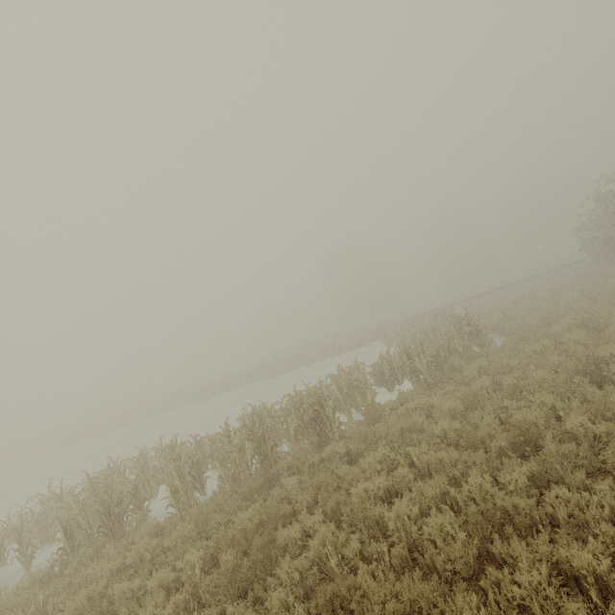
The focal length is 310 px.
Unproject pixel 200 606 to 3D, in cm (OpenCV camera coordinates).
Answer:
(-178, 498, 512)

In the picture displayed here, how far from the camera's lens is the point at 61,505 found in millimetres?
9977

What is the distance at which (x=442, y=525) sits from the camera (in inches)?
171

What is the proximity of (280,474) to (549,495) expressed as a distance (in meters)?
6.23

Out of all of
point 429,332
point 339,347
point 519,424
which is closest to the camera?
point 519,424

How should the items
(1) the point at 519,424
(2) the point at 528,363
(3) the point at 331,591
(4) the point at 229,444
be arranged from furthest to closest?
1. (2) the point at 528,363
2. (4) the point at 229,444
3. (1) the point at 519,424
4. (3) the point at 331,591

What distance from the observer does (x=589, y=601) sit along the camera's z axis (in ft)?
10.7

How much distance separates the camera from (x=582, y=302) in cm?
1496

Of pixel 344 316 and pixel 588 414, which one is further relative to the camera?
pixel 344 316

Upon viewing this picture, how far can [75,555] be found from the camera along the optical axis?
7.12 metres

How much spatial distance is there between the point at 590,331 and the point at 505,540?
33.1 ft

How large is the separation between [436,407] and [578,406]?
341cm

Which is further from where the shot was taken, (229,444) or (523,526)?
(229,444)

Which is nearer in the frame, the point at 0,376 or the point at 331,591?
the point at 331,591

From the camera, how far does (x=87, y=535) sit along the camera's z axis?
7508mm

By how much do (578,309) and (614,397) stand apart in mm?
10890

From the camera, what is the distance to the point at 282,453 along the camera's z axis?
29.9ft
